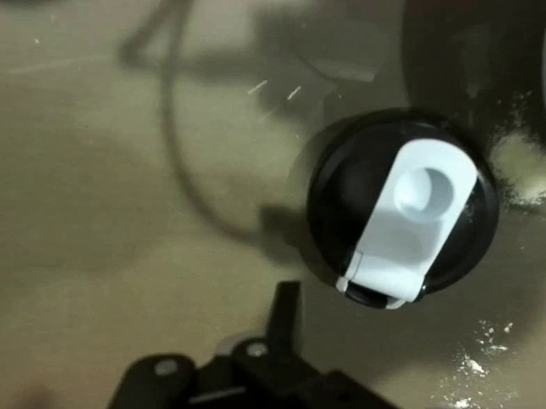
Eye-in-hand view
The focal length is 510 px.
Operator: How long is the white flip cap? I need it in cm. Roughly is fine. Reply in plain English.
Robot: Around 8 centimeters, longest side.
Operator: The white flip cap width? I need it in cm. Roughly is fine. Reply in plain English.
Robot: About 4 centimeters.
